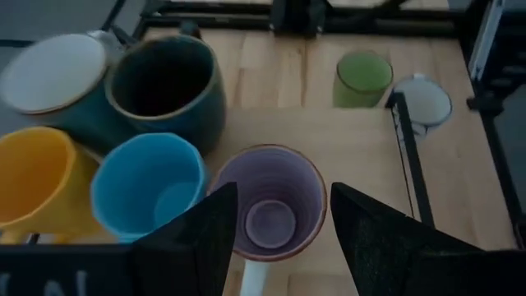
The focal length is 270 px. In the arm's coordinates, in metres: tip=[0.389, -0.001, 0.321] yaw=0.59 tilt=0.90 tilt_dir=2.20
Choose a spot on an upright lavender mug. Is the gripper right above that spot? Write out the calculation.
Upright lavender mug: pixel (271, 201)
Where the gripper would land: (286, 265)
Error right in the image ≈ -0.012 m
Error up in the image ≈ 0.052 m
Image right, in the arm's axes = (cos(yaw), sin(yaw)) = (cos(0.59), sin(0.59)) = (0.831, 0.556)
Image up, in the arm's axes = (-sin(yaw), cos(yaw)) = (-0.556, 0.831)
Move = error right · image right + error up · image up = -0.012 · (0.831, 0.556) + 0.052 · (-0.556, 0.831) = (-0.039, 0.037) m
Target = tip + move = (0.389, -0.001) + (-0.039, 0.037) = (0.350, 0.036) m
Length of the move = √((-0.039)² + 0.037²) = 0.054 m
Lined up (within 0.02 m)? 0.054 ≥ 0.02, so no
